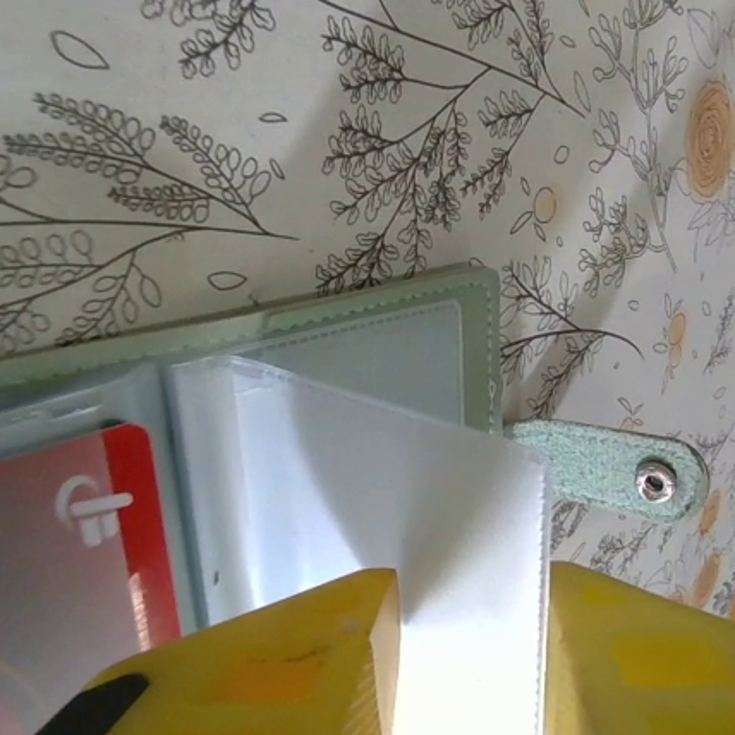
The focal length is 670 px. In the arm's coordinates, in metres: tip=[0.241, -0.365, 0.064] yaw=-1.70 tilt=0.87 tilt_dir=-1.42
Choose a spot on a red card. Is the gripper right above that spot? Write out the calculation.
Red card: pixel (57, 533)
Going straight down, the gripper lands at: (468, 597)
Error right in the image ≈ -0.040 m
Error up in the image ≈ 0.014 m
Image right, in the arm's axes = (cos(yaw), sin(yaw)) = (cos(-1.70), sin(-1.70)) = (-0.129, -0.992)
Image up, in the arm's axes = (-sin(yaw), cos(yaw)) = (0.992, -0.129)
Move = error right * image right + error up * image up = -0.040 * (-0.129, -0.992) + 0.014 * (0.992, -0.129) = (0.019, 0.038) m
Goal = tip + move = (0.241, -0.365) + (0.019, 0.038) = (0.260, -0.327) m
Length of the move = sqrt(0.019^2 + 0.038^2) = 0.042 m
Lined up (within 0.02 m)? 0.042 >= 0.02, so no
